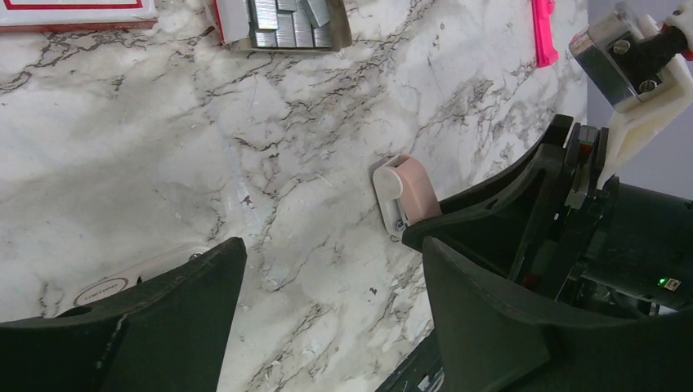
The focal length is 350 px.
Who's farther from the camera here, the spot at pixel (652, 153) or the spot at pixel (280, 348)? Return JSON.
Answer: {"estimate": "spot at pixel (652, 153)"}
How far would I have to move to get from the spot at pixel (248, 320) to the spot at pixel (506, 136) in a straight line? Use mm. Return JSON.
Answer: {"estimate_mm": 340}
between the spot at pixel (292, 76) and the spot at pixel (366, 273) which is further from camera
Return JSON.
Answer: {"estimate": "spot at pixel (366, 273)"}
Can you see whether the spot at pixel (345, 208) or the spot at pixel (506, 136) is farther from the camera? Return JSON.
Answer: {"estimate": "spot at pixel (506, 136)"}
